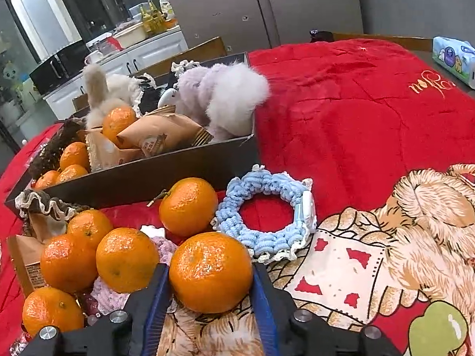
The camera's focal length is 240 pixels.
(1) If this photo were flipped left-to-right, on which side would the dark box near column 147, row 177 appear, left or right?
A: left
B: right
Solution: B
(2) If this photo were placed immediately to the right of another photo, would the dark box near column 147, row 177 be closer to the join than to this photo's outer edge?
A: no
B: yes
Solution: B
